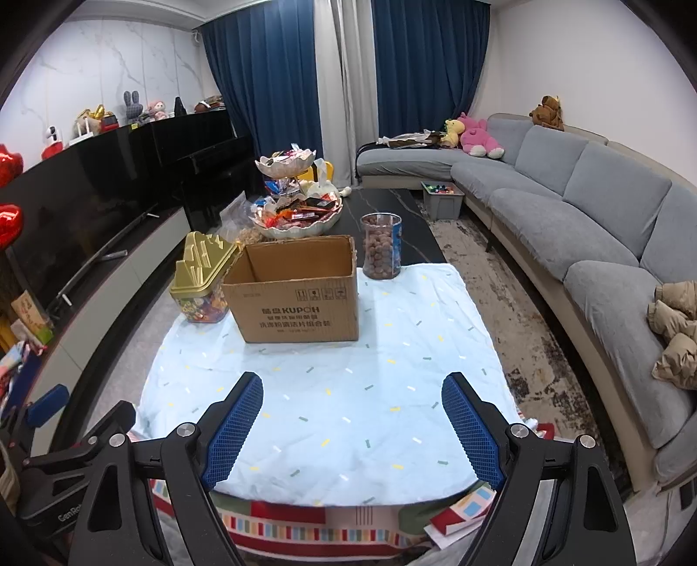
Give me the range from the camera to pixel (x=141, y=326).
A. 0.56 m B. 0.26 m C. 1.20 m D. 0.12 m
C.
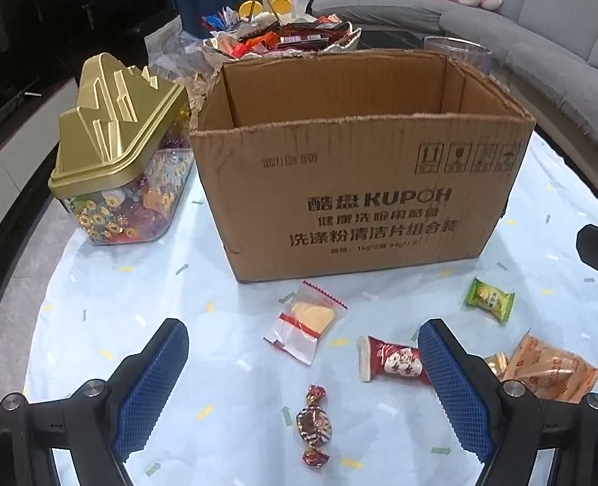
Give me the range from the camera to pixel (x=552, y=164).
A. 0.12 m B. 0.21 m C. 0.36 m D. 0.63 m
C.
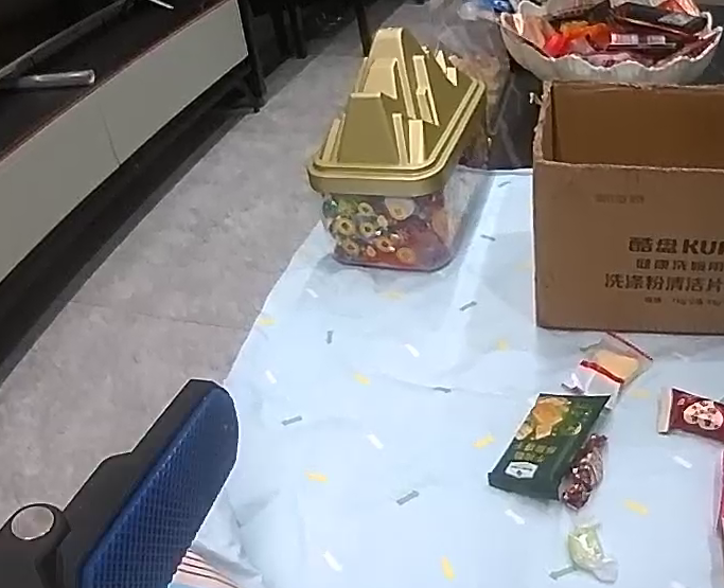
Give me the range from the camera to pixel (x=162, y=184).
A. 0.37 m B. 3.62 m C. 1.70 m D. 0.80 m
C.
